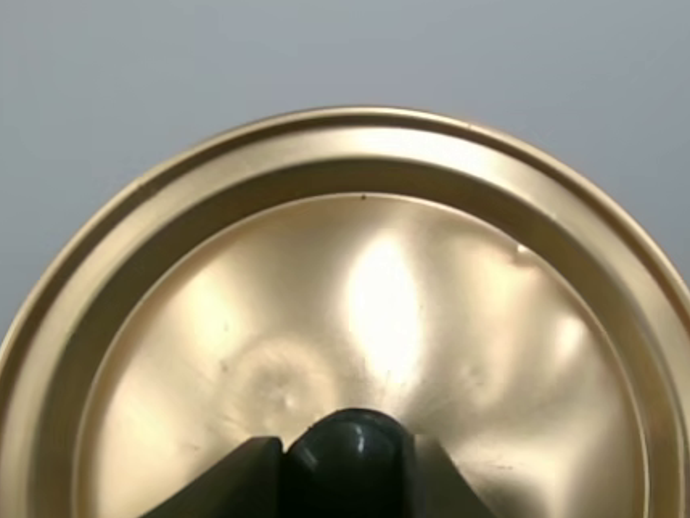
Please report the distance between the lens and point (657, 41). (Unit: centimeters) Format: JSON Answer: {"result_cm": 34.8}
From where this photo was taken, how far away is point (66, 180), in centimeters? Format: JSON Answer: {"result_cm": 39.1}
Along the viewing direction, how far away is point (31, 253), in centimeters? Format: JSON Answer: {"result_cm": 40.3}
distance from camera to point (279, 71), in centimeters? Format: JSON Answer: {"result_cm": 36.5}
